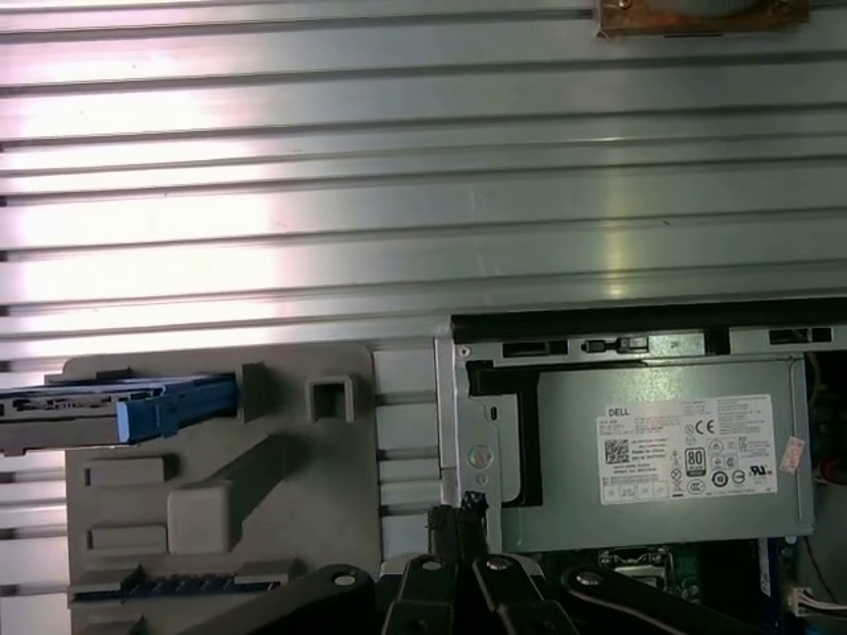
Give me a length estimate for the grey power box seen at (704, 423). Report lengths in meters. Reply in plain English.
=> around 0.115m
